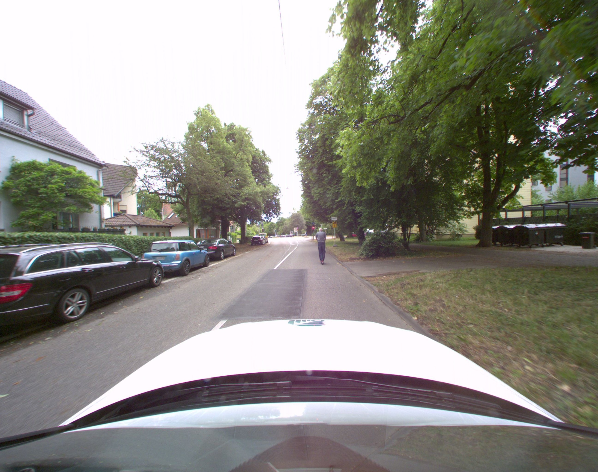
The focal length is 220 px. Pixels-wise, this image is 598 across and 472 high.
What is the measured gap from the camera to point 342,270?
946cm

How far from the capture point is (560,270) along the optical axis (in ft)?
22.6

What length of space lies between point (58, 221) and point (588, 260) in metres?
24.2

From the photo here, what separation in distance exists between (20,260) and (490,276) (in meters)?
10.4

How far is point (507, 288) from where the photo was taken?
500cm

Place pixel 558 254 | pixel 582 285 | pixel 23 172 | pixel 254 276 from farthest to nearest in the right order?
pixel 23 172
pixel 558 254
pixel 254 276
pixel 582 285

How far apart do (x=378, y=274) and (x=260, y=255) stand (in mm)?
11011

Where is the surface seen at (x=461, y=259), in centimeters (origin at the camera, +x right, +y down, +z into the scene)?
(746, 114, 1055)

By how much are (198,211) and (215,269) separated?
13.1 meters

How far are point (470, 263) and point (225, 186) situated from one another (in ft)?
52.7

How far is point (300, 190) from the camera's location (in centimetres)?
3538

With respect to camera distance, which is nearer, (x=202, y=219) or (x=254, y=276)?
(x=254, y=276)

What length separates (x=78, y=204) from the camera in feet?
44.0

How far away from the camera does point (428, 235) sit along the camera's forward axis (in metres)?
23.0

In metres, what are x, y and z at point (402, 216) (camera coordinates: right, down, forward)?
(5.72, -1.02, 12.96)

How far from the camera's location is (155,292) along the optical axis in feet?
21.1

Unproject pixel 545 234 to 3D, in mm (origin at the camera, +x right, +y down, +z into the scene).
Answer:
(15593, -15, 14424)

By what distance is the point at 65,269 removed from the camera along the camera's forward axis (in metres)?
4.18

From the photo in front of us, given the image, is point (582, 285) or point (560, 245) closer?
point (582, 285)

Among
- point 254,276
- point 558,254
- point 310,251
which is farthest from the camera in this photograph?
point 310,251

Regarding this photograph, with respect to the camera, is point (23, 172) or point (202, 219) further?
point (202, 219)

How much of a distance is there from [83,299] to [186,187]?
13186 millimetres

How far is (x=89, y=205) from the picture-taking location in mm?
13828
